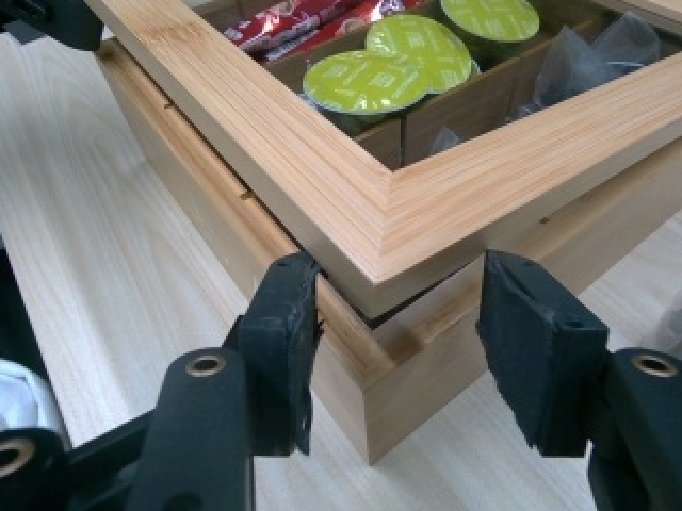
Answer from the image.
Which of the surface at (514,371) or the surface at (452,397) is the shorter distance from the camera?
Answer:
the surface at (514,371)
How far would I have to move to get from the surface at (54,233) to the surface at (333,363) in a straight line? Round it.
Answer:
8 inches
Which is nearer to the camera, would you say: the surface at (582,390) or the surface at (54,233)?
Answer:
the surface at (582,390)
